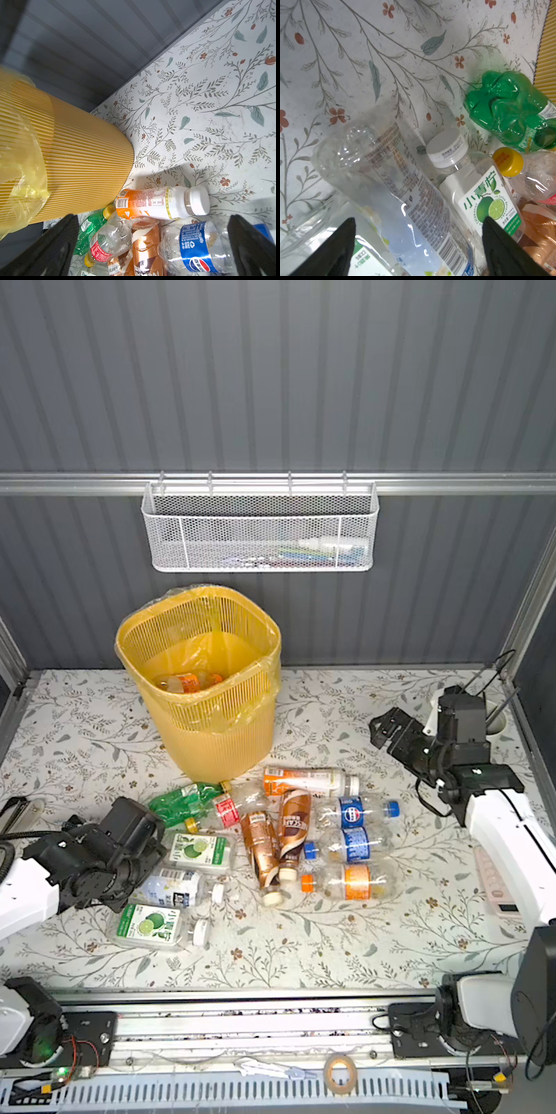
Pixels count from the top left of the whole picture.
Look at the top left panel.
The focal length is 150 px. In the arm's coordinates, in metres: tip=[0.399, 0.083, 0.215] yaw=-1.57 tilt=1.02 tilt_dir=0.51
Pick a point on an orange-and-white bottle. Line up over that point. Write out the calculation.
Orange-and-white bottle: pixel (156, 203)
Going straight down, the gripper lands at: (232, 207)
Gap right in the image ≈ -0.107 m
Gap up in the image ≈ 0.006 m
Image right, in the arm's axes = (cos(yaw), sin(yaw)) = (cos(-1.57), sin(-1.57)) = (0.001, -1.000)
Image up, in the arm's axes = (-sin(yaw), cos(yaw)) = (1.000, 0.001)
Move = gap right * image right + gap up * image up = -0.107 * (0.001, -1.000) + 0.006 * (1.000, 0.001) = (0.006, 0.107) m
Goal = tip + move = (0.399, 0.083) + (0.006, 0.107) = (0.405, 0.190) m
Distance to move = sqrt(0.006^2 + 0.107^2) = 0.107 m
Lined up before moving (within 0.02 m)? 0.107 >= 0.02, so no
